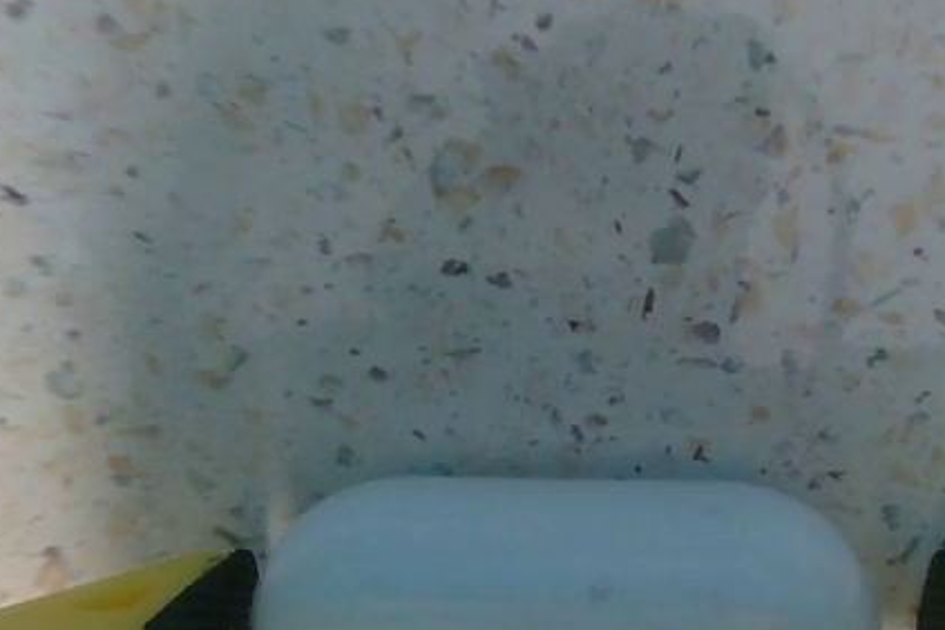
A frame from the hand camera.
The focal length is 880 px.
what's the side-to-side gap from the fingers to the charging case at (566, 619)
(Unit: inches)
left: 0.1 in

Distance of the charging case at (566, 619) from the lens (inches)?
roughly 2.9 in

